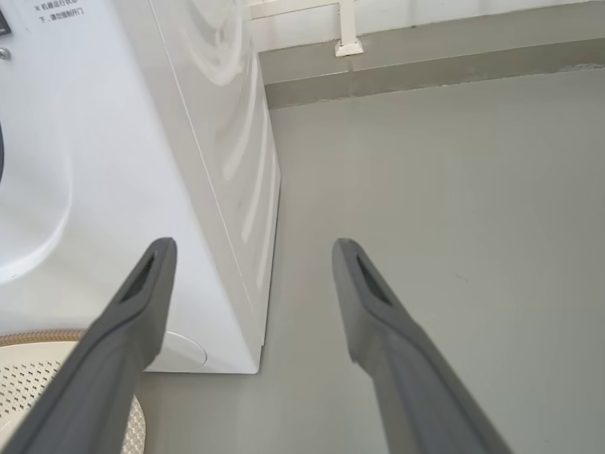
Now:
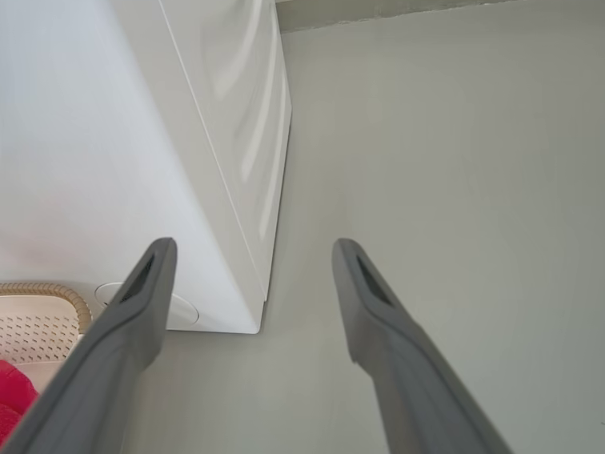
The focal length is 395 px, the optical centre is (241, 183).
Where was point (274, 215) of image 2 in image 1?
[269, 270]
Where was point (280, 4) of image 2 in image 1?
[268, 86]
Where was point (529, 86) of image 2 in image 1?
[481, 156]
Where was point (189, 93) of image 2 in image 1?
[206, 179]
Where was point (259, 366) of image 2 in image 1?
[259, 402]
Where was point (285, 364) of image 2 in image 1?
[281, 400]
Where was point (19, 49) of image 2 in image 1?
[97, 156]
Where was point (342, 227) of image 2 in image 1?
[328, 280]
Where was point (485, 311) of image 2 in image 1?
[448, 348]
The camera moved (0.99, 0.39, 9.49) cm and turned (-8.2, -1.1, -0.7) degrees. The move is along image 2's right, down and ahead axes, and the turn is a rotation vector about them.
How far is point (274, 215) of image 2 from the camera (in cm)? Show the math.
Match in image 1: (269, 270)
Lens distortion: small
With the camera's turn undone = (269, 270) rotated by (8.2, 1.1, 0.7) degrees = (275, 213)
Parallax in y = 213 - 215 = -2 px, too small to triangulate
Depth: about 50.1 cm
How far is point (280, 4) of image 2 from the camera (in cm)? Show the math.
Match in image 1: (268, 86)
Lens distortion: small
With the camera's turn undone = (268, 86) rotated by (8.2, 1.1, 0.7) degrees = (279, 24)
Parallax in y = 24 - 4 = 20 px
Pixels from centre = 24 - 183 = -159 px
Depth = (focal length * move down - pixels from centre * move ahead) / parallax = (395 * 0.39 - (-159) * 9.49) / 20 = (154.05 - (-1508.91)) / 20 = 1662.96 / 20 = 83.1 cm
